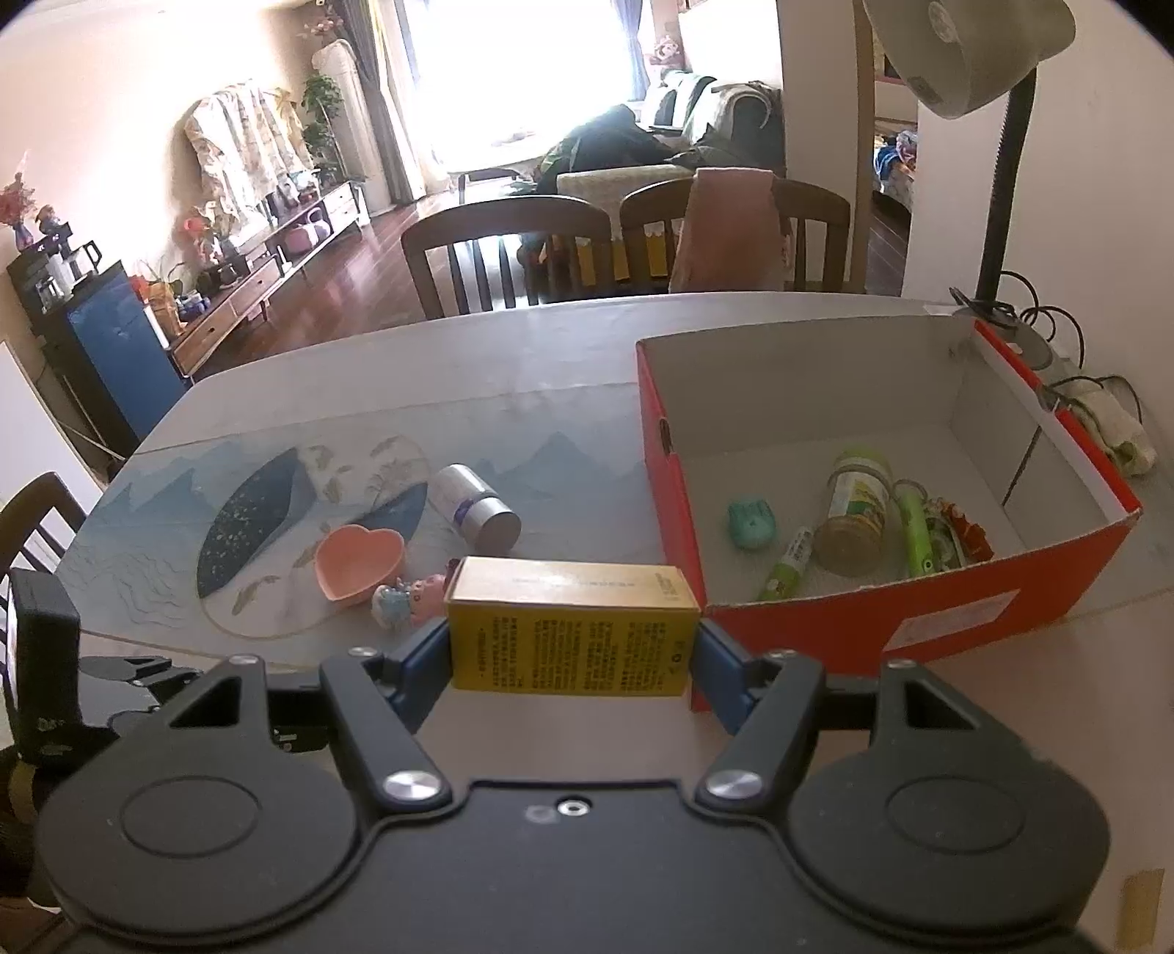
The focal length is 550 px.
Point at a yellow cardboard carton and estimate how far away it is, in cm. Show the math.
Location: (573, 635)
Endpoints: (448, 623), (695, 635)
Span in the image = √((695 - 448)² + (635 - 623)²) = 247 px
Actual span ≈ 5.5 cm
Distance from the camera = focal length · actual span / span in the image = 550 · 5.5 / 247 = 12.2 cm
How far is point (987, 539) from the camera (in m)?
0.31
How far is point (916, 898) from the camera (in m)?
0.03
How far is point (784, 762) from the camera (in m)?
0.06
